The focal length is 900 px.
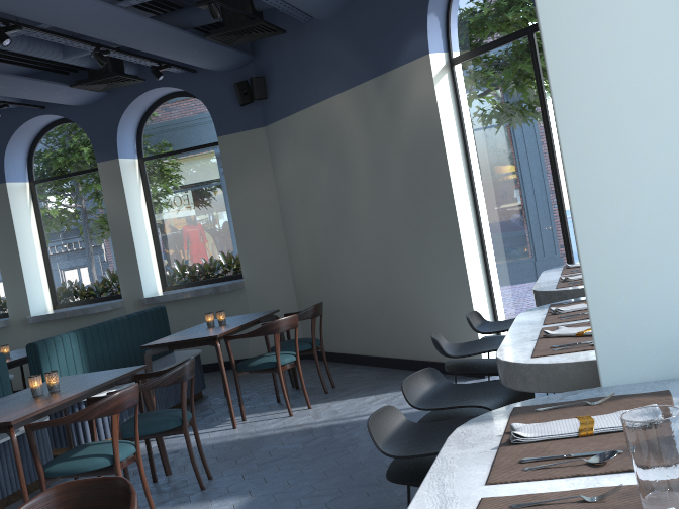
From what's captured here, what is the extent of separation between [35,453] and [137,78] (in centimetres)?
616

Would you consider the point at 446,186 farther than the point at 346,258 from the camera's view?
No

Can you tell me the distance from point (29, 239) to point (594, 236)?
10.5m

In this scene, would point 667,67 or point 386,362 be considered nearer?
point 667,67

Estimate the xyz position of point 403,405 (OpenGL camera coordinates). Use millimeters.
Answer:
(490, -1153, -6847)

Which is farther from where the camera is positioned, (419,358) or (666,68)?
(419,358)

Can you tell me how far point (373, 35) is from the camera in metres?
7.89

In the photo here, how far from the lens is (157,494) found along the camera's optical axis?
5.59 m

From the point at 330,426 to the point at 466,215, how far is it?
2.07 metres

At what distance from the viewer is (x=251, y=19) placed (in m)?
8.37

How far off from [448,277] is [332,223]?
1.94 m

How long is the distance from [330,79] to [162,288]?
393 cm

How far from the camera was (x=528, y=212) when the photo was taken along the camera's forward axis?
683 cm

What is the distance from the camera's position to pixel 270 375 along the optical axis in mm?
9512

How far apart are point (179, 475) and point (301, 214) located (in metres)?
4.26

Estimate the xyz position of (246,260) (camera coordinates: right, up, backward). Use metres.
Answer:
(-1.08, -0.06, -10.34)

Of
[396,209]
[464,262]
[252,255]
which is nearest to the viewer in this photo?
[464,262]

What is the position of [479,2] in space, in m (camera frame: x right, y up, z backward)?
(1.08, 1.95, -6.91)

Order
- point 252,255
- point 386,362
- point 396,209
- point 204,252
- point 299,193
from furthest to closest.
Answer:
point 204,252
point 252,255
point 299,193
point 386,362
point 396,209

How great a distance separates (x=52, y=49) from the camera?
29.0 feet

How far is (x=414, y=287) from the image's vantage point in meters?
8.02

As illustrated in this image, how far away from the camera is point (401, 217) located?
8005 mm

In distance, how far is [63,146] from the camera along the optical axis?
37.5ft
